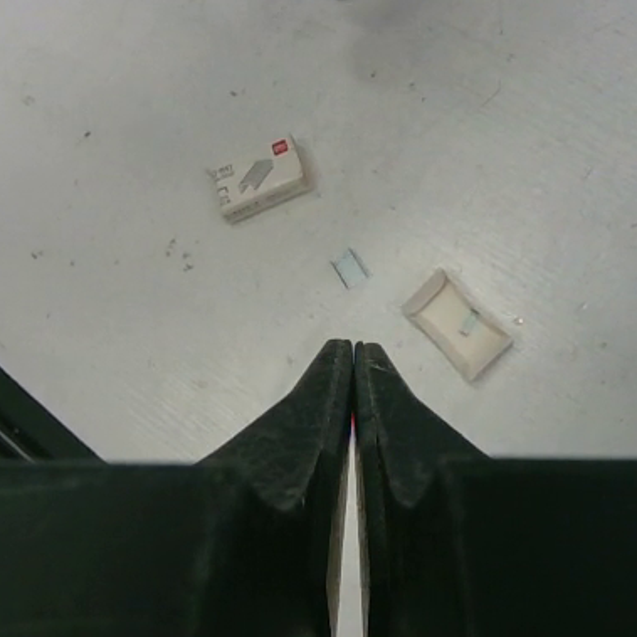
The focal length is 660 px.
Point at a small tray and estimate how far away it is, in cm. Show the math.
Location: (456, 323)
Endpoints: (422, 286), (493, 361)
Size in pixels = √((493 − 422)² + (361 − 286)²) = 103 px
True size ≈ 5.2 cm
Distance = focal length × true size ÷ size in pixels = 660 × 5.2 ÷ 103 = 33.3 cm
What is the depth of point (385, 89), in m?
0.38
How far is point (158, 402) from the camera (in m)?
0.37
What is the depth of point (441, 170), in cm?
36.2
